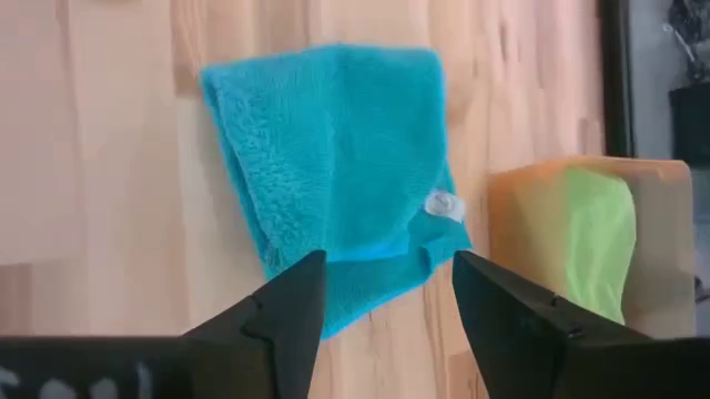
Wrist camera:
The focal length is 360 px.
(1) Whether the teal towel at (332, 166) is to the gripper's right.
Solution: no
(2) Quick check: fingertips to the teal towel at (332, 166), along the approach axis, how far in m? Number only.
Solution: 0.111
